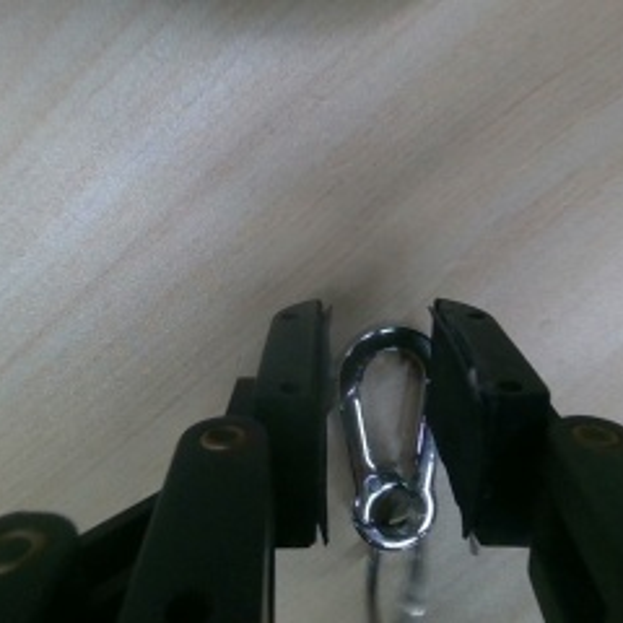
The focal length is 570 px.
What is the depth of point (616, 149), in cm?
11.6
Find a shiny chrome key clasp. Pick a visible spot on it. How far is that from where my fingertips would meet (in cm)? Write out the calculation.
Where the fingertips would meet: pixel (372, 349), depth ≈ 11.4 cm
Shiny chrome key clasp: pixel (395, 499), depth ≈ 10.7 cm
Ahead = object depth - fingertip depth = 10.7 - 11.4 = -0.7 cm
Right of the fingertips ≈ 0.4 cm
Down from the fingertips ≈ 2.8 cm
Distance = sqrt(ahead^2 + right^2 + down^2) = sqrt((-0.7)^2 + 0.4^2 + 2.8^2) = 2.9 cm
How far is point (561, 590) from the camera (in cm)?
6.5
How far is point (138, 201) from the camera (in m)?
0.107
